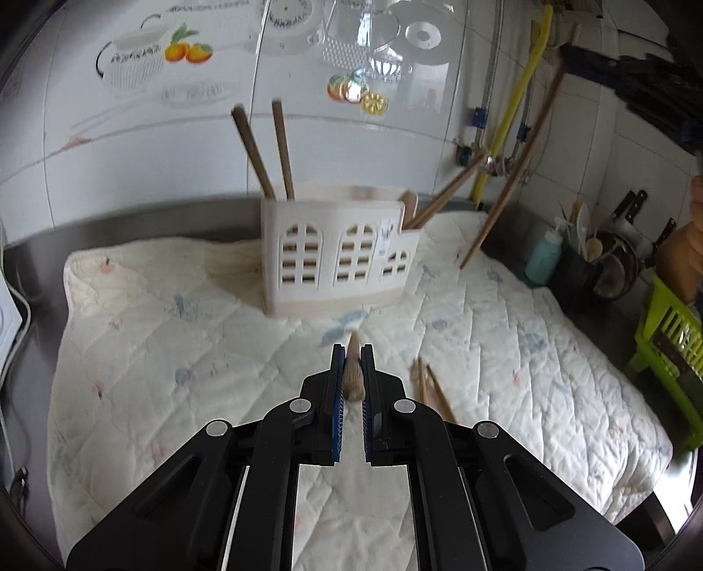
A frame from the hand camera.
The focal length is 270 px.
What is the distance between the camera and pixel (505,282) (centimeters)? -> Close to 46.9 cm.
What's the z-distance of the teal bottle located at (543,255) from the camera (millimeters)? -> Depth: 490 mm.
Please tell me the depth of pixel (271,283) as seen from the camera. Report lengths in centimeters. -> That's 28.7 cm.
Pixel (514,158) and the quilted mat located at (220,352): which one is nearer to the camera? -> The quilted mat located at (220,352), by the look of it.
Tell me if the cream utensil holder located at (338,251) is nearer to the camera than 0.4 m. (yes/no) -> yes
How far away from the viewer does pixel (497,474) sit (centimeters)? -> That's 4.6 cm.
